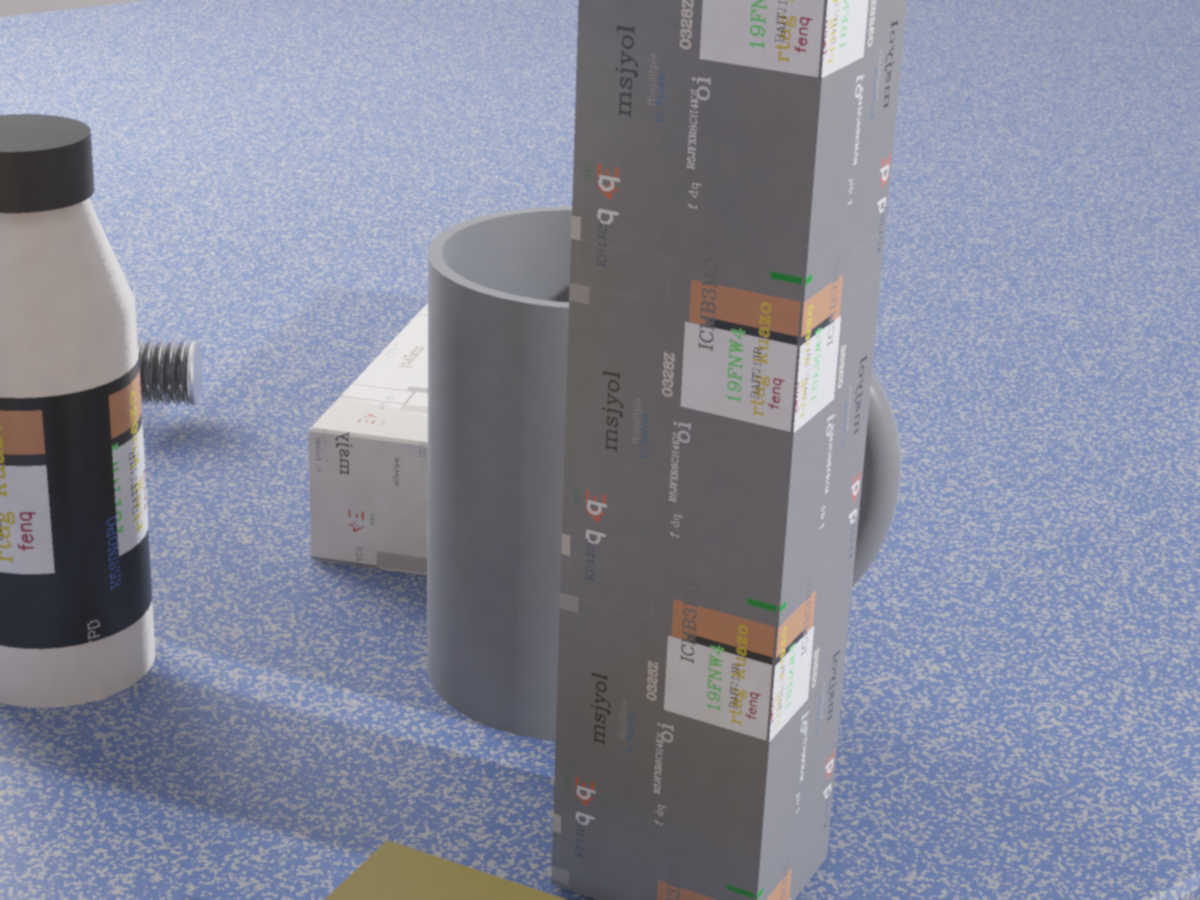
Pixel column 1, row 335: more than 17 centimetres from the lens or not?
Yes

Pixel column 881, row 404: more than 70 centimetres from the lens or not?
No

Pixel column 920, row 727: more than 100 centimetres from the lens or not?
No

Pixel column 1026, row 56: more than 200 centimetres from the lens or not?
No

